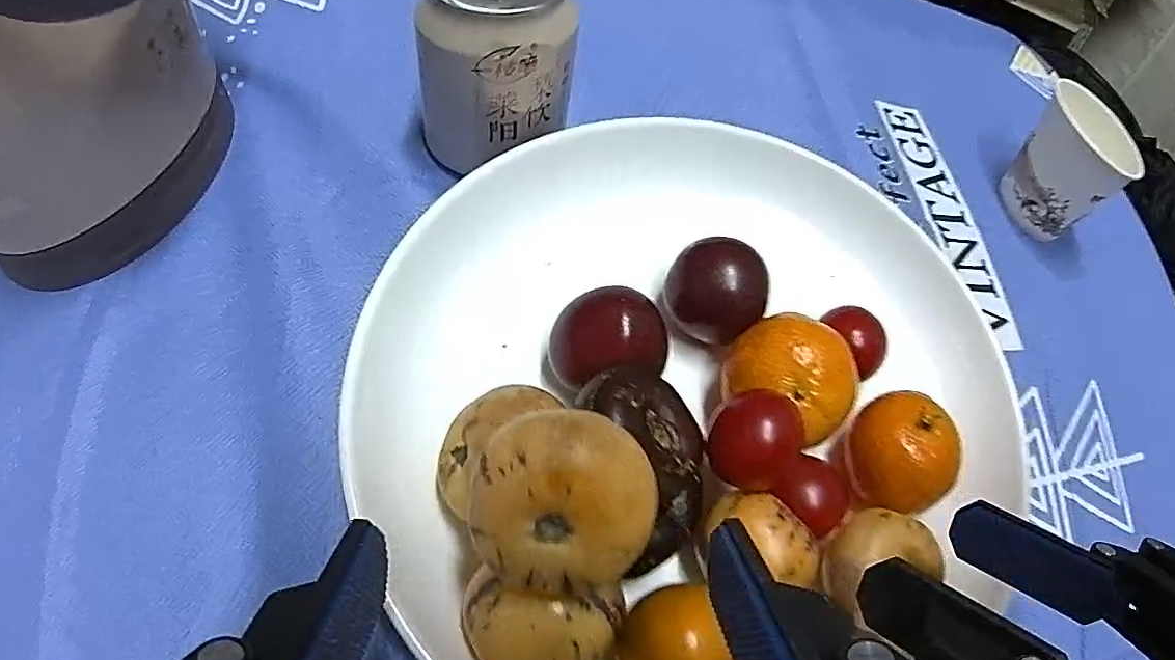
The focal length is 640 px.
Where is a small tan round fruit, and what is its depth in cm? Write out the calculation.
Position in the image: (559, 484)
Endpoints: (469, 501), (657, 501)
Size in pixels = 657 - 469 = 188 px
True size ~ 4.3 cm
Depth = focal length * true size / size in pixels = 640 * 4.3 / 188 = 14.6 cm
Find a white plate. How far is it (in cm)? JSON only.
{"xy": [600, 202], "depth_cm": 25.5}
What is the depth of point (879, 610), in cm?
12.3
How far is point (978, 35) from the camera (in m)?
0.390
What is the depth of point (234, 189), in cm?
26.6
